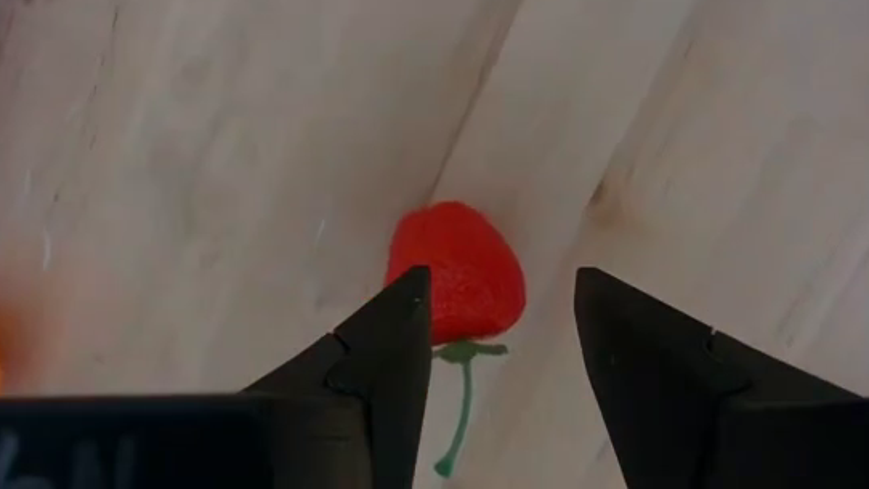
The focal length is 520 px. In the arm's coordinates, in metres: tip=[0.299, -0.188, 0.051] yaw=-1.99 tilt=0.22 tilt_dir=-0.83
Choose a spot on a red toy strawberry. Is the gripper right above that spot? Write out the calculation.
Red toy strawberry: pixel (448, 239)
Going straight down, the gripper lands at: (484, 256)
Error right in the image: about -0.010 m
Error up in the image: about 0.004 m
Image right, in the arm's axes = (cos(yaw), sin(yaw)) = (cos(-1.99), sin(-1.99)) = (-0.407, -0.913)
Image up, in the arm's axes = (-sin(yaw), cos(yaw)) = (0.913, -0.407)
Move = error right * image right + error up * image up = -0.010 * (-0.407, -0.913) + 0.004 * (0.913, -0.407) = (0.008, 0.008) m
New position = tip + move = (0.299, -0.188) + (0.008, 0.008) = (0.307, -0.180) m
Distance to move = sqrt(0.008^2 + 0.008^2) = 0.011 m
Lined up (within 0.02 m)? 0.011 < 0.02, so yes
